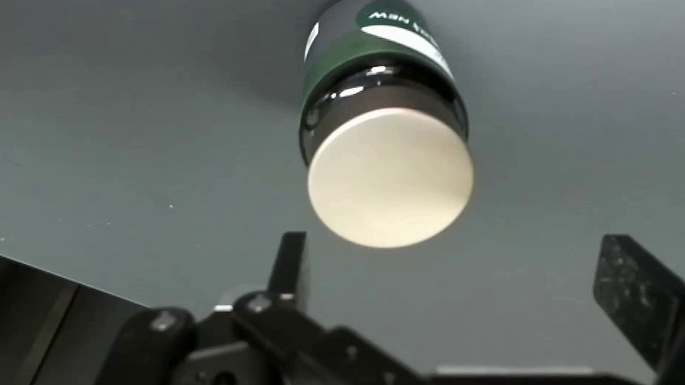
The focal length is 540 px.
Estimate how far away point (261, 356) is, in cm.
10.6
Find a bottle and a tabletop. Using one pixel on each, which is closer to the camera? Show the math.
Bottle: pixel (386, 123), depth ≈ 16.5 cm
Tabletop: pixel (616, 72), depth ≈ 28.6 cm
Compare the depths: 16.5 < 28.6
Closer to the camera: bottle
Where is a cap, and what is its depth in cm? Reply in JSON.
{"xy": [389, 182], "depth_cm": 17.5}
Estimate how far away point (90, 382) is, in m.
0.824
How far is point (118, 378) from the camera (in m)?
0.091
